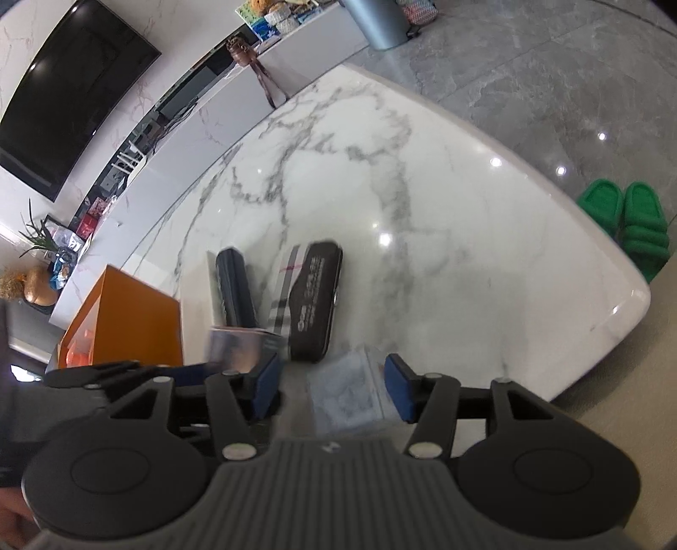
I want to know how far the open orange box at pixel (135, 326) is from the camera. Depth: 30.8 centimetres.
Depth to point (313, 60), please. It's about 138.6 centimetres away.
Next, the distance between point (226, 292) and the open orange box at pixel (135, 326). About 12.8 centimetres, straight-line.
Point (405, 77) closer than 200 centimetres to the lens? Yes.
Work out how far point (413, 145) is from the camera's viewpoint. It's roughly 29.6 centimetres from the lens.
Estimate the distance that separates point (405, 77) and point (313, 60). Roughly 61.3 centimetres in a straight line.
